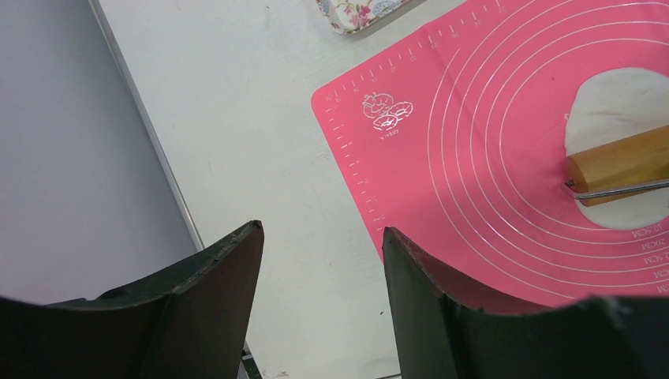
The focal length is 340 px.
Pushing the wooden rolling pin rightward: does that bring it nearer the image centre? no
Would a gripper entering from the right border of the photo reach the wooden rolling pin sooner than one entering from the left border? yes
